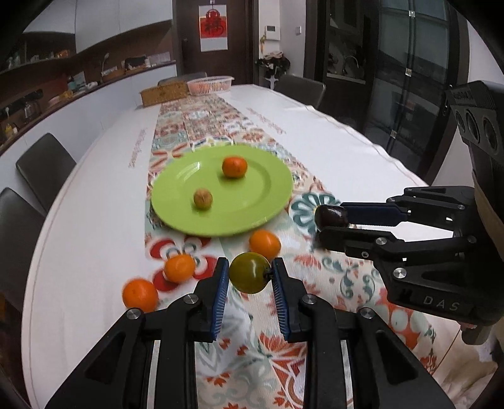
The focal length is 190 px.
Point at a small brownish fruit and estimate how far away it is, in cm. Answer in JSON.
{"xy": [202, 198], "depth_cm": 25.0}
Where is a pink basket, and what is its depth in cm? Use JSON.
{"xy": [209, 84], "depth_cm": 84.6}
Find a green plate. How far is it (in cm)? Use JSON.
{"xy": [252, 214], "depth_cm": 24.4}
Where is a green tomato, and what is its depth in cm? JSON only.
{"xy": [250, 272], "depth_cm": 11.1}
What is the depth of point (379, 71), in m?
0.88
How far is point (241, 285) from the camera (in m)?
0.11
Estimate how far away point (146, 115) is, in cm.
68.1
